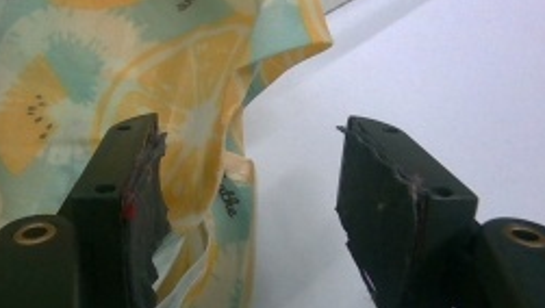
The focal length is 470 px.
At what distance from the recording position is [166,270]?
0.264ft

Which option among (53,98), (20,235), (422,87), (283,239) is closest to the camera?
(20,235)

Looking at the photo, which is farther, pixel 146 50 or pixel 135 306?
pixel 146 50

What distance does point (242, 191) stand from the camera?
0.369ft

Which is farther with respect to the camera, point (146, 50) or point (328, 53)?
point (328, 53)

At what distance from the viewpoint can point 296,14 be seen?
8.9cm

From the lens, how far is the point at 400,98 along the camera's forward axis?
18.9 cm

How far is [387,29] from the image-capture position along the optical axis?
0.705ft

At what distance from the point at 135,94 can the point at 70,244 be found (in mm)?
54

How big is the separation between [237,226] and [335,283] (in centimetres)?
4.0

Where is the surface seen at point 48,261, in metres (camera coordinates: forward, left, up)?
(0.059, 0.029, -0.014)

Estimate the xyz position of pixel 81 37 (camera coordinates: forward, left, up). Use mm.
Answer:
(115, 49, 30)

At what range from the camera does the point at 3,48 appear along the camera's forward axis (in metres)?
0.12

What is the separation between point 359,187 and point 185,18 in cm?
5.8

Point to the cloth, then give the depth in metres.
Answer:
(107, 31), 0.115 metres

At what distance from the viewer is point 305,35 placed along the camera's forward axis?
0.298 feet

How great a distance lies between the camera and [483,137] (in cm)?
18.4

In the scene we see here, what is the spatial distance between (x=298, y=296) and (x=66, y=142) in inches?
2.94
